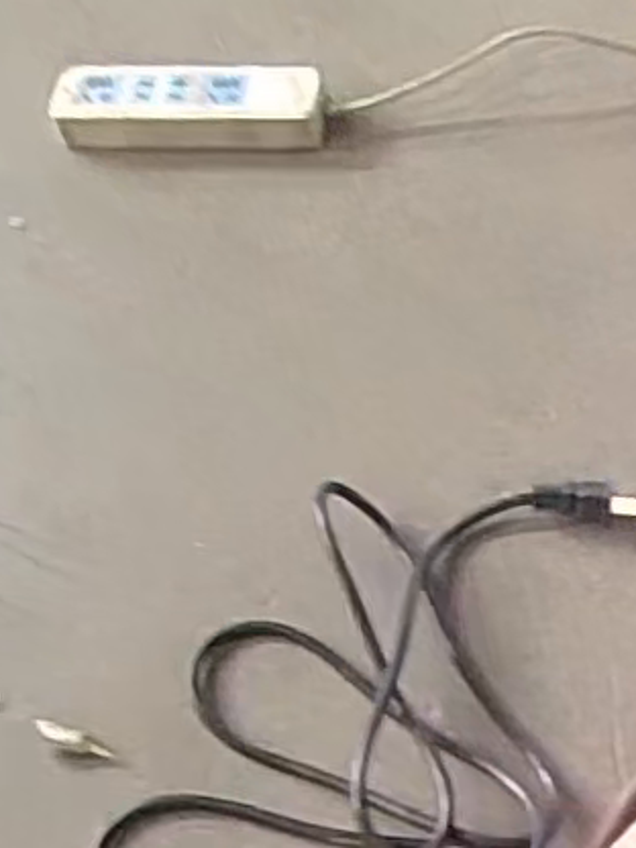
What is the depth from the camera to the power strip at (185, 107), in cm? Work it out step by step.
Edges: (47, 109), (325, 109)
Physical size parallel to the image plane ≈ 18.6 cm
Size in pixels = 325 - 47 = 278 px
Focal length ≈ 1200 px
Depth = focal length · physical size / size in pixels = 1200 · 18.6 / 278 = 80.3 cm
